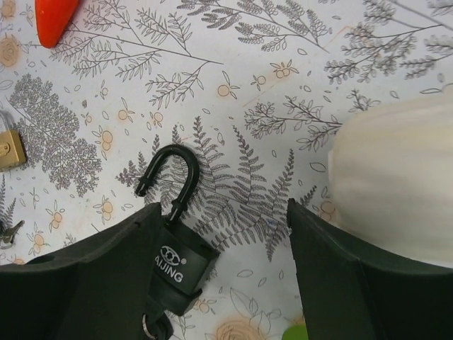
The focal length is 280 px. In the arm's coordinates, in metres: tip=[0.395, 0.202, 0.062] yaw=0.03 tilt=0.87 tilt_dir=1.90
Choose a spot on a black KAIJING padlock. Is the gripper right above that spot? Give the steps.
Black KAIJING padlock: at (186, 258)
Where the gripper would land: (248, 197)
Error right in the image ≈ -0.035 m
Error up in the image ≈ -0.040 m
Image right, in the arm's axes = (cos(yaw), sin(yaw)) = (cos(0.03), sin(0.03)) = (1.000, 0.030)
Image up, in the arm's axes = (-sin(yaw), cos(yaw)) = (-0.030, 1.000)
Move = error right × image right + error up × image up = -0.035 × (1.000, 0.030) + (-0.040) × (-0.030, 1.000) = (-0.034, -0.041) m
Target = tip + move = (0.395, 0.202) + (-0.034, -0.041) = (0.361, 0.161) m
Length of the move = √((-0.034)² + (-0.041)²) = 0.053 m
Lined up (within 0.02 m)? 0.053 ≥ 0.02, so no
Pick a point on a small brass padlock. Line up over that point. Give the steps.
Small brass padlock: at (11, 149)
Where the gripper would land: (248, 197)
Error right in the image ≈ -0.225 m
Error up in the image ≈ 0.037 m
Image right, in the arm's axes = (cos(yaw), sin(yaw)) = (cos(0.03), sin(0.03)) = (1.000, 0.030)
Image up, in the arm's axes = (-sin(yaw), cos(yaw)) = (-0.030, 1.000)
Move = error right × image right + error up × image up = -0.225 × (1.000, 0.030) + 0.037 × (-0.030, 1.000) = (-0.226, 0.030) m
Target = tip + move = (0.395, 0.202) + (-0.226, 0.030) = (0.169, 0.232) m
Length of the move = √((-0.226)² + 0.030²) = 0.228 m
Already lined up (within 0.02 m)? 0.228 ≥ 0.02, so no
